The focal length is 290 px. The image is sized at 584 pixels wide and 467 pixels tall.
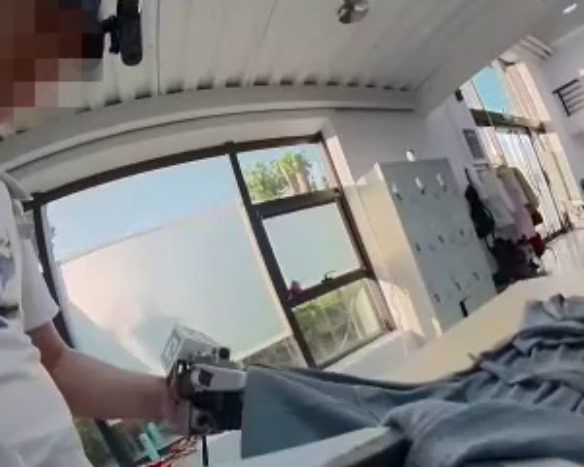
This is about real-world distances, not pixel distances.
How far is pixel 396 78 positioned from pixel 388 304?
8.147ft

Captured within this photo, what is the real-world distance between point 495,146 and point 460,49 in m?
2.415

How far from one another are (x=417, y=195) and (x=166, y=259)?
2.177 m

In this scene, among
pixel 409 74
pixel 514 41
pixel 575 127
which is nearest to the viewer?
pixel 514 41

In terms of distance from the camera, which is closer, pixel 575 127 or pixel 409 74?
pixel 409 74

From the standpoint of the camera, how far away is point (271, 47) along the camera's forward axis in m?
2.296

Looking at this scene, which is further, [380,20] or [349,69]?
[349,69]

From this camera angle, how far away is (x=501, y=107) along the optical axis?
4688mm

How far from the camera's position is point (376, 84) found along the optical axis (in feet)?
10.147

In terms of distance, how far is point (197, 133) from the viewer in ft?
8.626

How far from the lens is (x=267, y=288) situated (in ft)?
8.734

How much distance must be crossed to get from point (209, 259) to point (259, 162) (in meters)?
1.036

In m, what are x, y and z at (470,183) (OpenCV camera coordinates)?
(2.029, -0.674, 3.052)

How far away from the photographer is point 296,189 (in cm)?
301.7

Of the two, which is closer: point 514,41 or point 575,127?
point 514,41

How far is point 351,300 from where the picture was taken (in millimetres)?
2823

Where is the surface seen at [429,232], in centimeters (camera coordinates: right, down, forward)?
(114.8, -3.7, 233.6)

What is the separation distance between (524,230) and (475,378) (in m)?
3.527

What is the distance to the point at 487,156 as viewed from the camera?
3.588 m

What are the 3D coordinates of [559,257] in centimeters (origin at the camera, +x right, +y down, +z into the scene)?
(340.6, 18.5, 274.0)

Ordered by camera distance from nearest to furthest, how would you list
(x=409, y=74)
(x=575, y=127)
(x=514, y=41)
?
(x=514, y=41) < (x=409, y=74) < (x=575, y=127)

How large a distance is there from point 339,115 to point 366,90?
1.500 feet

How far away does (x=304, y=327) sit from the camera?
260.9cm
